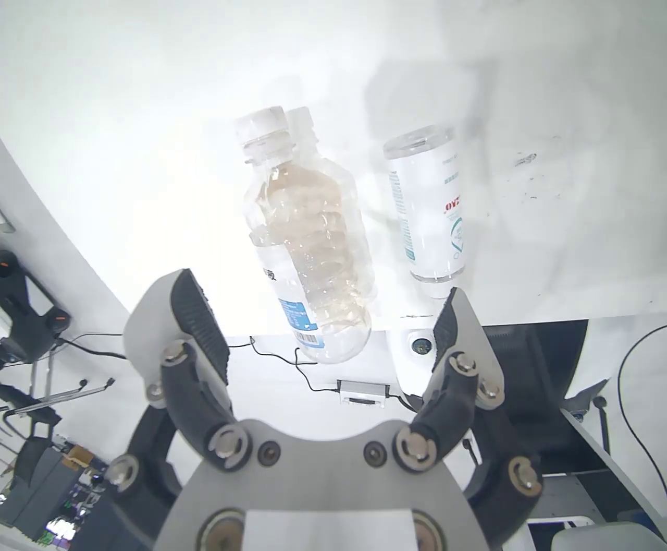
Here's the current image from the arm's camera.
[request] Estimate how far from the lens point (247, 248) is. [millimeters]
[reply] That's 230 mm.
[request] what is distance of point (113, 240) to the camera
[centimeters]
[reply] Depth: 24.9 cm.
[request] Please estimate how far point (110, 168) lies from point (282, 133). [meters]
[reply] They're about 0.174 m apart.
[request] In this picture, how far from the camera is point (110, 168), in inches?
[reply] Close to 7.9 in.
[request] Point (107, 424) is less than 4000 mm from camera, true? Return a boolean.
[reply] true
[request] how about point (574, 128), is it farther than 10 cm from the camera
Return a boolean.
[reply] true
